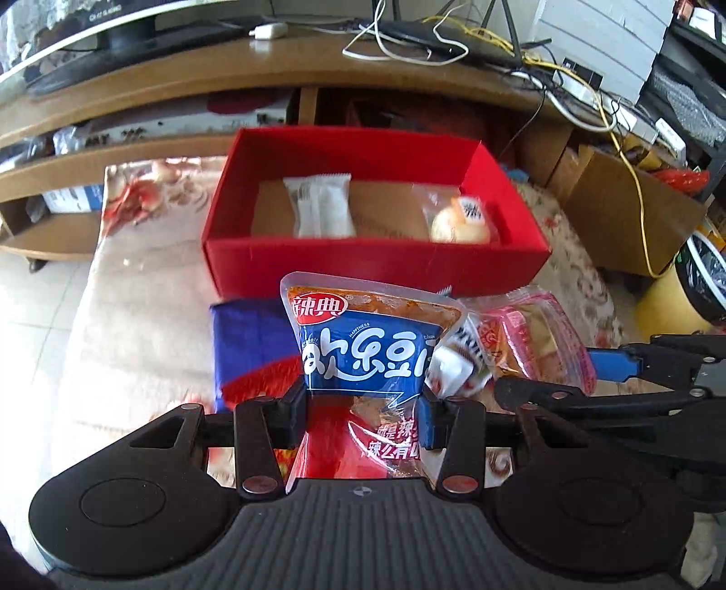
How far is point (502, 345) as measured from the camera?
0.542ft

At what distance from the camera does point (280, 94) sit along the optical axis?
14.83 inches

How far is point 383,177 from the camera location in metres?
0.39

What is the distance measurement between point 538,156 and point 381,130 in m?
0.35

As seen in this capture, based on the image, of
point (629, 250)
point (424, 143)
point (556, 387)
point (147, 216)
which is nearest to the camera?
point (556, 387)

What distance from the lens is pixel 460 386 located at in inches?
9.55

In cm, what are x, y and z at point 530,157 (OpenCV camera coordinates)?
(31.2, -27.6, 53.0)

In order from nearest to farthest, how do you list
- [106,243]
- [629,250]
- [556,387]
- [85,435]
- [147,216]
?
1. [556,387]
2. [85,435]
3. [106,243]
4. [147,216]
5. [629,250]

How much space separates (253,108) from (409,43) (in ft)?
0.86

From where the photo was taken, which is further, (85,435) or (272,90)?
(272,90)

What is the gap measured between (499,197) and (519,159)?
12.55 inches

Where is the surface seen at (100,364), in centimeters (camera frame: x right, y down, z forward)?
(-21.5, 4.8, 21.4)

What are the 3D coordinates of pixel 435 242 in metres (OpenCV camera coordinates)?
(0.054, -0.046, 0.242)

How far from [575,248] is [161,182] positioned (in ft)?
1.74

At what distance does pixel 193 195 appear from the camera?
0.34 metres

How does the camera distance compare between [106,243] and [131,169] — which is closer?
[106,243]

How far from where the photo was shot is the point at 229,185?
0.875 feet

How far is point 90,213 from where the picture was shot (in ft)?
1.62

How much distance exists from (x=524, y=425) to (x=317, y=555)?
66mm

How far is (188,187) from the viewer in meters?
0.35

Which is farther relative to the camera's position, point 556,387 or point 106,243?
point 106,243

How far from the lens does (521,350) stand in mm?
159

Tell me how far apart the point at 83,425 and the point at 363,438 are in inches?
8.97
